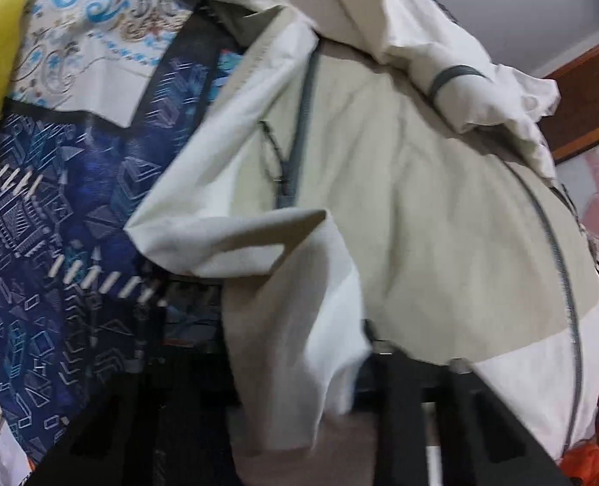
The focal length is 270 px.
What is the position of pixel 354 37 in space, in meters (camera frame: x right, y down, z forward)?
(0.046, -0.168, 0.166)

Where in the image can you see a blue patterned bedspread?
(38,234)

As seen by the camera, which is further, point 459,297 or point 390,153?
point 390,153

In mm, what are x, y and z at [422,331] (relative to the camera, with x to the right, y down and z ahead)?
(56, 41, 107)

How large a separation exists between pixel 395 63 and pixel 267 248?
0.194 metres

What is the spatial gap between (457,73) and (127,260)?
21.9cm

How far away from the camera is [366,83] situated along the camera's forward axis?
0.543ft

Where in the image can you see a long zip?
[563,264]

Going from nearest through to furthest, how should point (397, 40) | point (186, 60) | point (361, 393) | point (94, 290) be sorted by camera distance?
point (361, 393) → point (94, 290) → point (186, 60) → point (397, 40)

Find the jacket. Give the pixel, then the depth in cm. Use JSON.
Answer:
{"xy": [404, 212], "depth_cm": 13.1}

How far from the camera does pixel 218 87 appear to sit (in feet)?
0.443

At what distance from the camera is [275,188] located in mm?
127

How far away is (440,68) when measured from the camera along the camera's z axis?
13.2 centimetres

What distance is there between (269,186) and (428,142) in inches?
4.24

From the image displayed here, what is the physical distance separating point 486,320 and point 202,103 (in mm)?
191

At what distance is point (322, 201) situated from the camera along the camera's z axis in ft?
0.425

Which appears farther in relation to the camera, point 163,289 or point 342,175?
point 342,175

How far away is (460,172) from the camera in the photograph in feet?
0.458

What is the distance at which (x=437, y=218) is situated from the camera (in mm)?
129

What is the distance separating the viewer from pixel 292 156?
0.135 m
